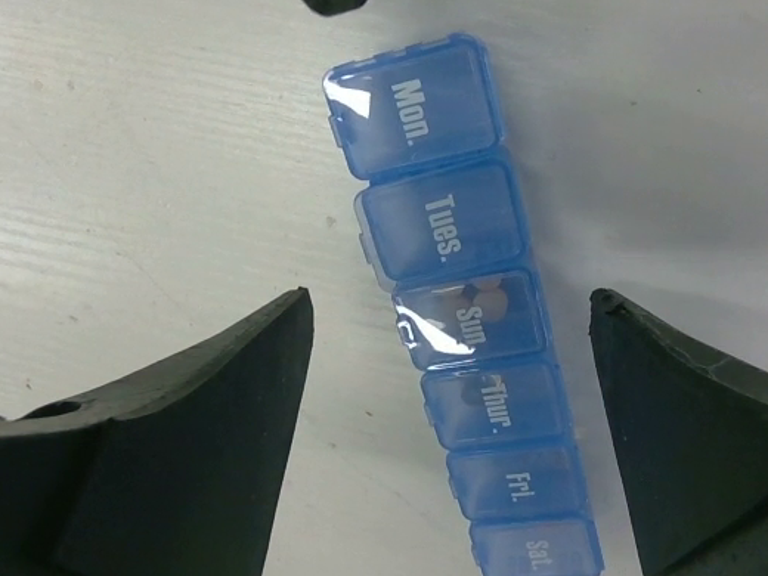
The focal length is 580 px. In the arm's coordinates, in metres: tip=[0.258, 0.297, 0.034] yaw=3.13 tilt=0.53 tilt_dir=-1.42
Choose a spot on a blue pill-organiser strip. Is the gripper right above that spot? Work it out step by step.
Blue pill-organiser strip: at (417, 126)
Going straight down, the gripper lands at: (451, 296)
Offset right in the picture ≈ -0.009 m
Offset up in the picture ≈ 0.045 m
Picture right, in the arm's axes = (cos(yaw), sin(yaw)) = (cos(3.13), sin(3.13)) = (-1.000, 0.012)
Picture up, in the arm's axes = (-sin(yaw), cos(yaw)) = (-0.012, -1.000)
Move = offset right × picture right + offset up × picture up = -0.009 × (-1.000, 0.012) + 0.045 × (-0.012, -1.000) = (0.008, -0.045) m
Target = tip + move = (0.258, 0.297) + (0.008, -0.045) = (0.266, 0.252) m
Distance to move = √(0.008² + (-0.045)²) = 0.046 m
Lined up (within 0.02 m)? 0.046 ≥ 0.02, so no
